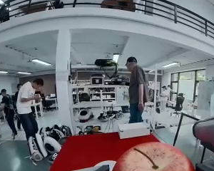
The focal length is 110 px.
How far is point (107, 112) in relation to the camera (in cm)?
254.1

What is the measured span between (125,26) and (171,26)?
1.149m

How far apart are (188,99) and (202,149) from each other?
419.4 cm

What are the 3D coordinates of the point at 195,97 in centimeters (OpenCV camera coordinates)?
(437.8, 43.6, 422.9)

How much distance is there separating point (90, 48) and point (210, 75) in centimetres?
521.3

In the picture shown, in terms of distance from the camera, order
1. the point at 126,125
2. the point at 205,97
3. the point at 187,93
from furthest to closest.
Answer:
the point at 187,93 → the point at 205,97 → the point at 126,125

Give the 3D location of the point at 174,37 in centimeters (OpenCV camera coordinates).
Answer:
(158.1, -134.4, 239.2)

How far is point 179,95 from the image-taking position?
4.551 m

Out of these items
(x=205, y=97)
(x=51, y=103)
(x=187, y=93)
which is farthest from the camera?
(x=51, y=103)

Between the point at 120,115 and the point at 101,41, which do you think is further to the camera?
the point at 101,41

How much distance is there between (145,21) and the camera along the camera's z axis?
2.299 meters

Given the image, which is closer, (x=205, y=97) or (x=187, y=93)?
(x=205, y=97)

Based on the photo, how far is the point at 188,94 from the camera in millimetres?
4592

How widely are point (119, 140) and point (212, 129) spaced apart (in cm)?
74.6

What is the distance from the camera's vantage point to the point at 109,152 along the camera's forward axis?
60.2 centimetres

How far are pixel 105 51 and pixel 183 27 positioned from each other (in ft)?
9.724

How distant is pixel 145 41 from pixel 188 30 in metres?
1.329

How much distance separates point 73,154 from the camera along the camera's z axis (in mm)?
625

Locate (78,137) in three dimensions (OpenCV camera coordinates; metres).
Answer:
(-0.261, 0.408, 0.872)

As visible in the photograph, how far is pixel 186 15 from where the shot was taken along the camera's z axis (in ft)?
8.638

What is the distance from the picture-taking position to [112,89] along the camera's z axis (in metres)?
7.598

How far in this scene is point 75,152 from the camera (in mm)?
640

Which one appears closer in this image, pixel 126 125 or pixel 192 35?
pixel 126 125
